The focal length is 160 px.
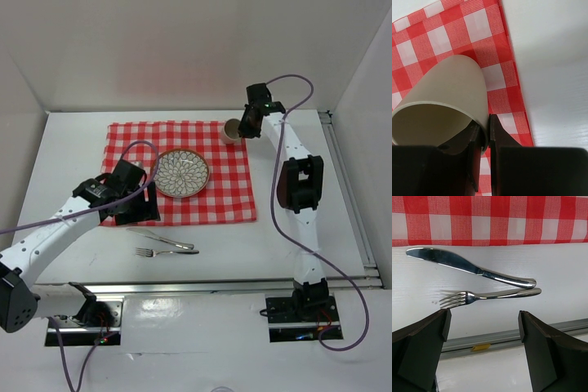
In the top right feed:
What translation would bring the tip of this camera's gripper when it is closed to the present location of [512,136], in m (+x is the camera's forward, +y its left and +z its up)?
(0.069, -0.033, -0.034)

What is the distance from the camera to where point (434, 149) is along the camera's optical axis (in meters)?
0.04

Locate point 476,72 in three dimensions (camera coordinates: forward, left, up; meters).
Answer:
(0.169, 0.014, 0.026)

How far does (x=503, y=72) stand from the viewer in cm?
19.9

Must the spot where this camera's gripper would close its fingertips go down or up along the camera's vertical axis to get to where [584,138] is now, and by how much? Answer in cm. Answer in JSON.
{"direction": "down", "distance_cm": 3.2}

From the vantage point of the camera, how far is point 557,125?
199 mm

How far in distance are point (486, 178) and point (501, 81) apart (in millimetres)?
158

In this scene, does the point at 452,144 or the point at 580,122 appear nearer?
the point at 452,144

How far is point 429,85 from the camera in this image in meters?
0.12

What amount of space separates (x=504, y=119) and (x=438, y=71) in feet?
0.36

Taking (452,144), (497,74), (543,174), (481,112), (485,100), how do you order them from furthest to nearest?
1. (497,74)
2. (485,100)
3. (481,112)
4. (452,144)
5. (543,174)

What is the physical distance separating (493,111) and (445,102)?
119mm

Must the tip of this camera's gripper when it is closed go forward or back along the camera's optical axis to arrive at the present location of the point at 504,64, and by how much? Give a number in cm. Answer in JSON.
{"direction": "forward", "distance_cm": 4.7}

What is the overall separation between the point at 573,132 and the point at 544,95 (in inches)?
2.32

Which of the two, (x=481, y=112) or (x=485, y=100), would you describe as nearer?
(x=481, y=112)

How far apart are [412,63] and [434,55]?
4.0 cm

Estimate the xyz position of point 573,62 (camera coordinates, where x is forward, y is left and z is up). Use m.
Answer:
(0.175, -0.093, 0.040)

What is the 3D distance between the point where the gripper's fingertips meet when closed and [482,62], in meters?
0.08

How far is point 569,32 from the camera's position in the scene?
0.551ft

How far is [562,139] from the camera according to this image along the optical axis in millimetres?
203

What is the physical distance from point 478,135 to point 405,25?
0.671 feet

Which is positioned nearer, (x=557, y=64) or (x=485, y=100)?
(x=485, y=100)

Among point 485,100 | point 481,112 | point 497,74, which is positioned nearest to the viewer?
point 481,112

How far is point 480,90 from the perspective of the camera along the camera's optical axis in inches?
5.69

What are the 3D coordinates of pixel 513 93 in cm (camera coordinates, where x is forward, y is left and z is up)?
(20.3, -3.0, 0.5)

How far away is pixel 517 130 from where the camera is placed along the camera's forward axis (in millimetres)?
214

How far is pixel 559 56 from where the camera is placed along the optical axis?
17.7 cm
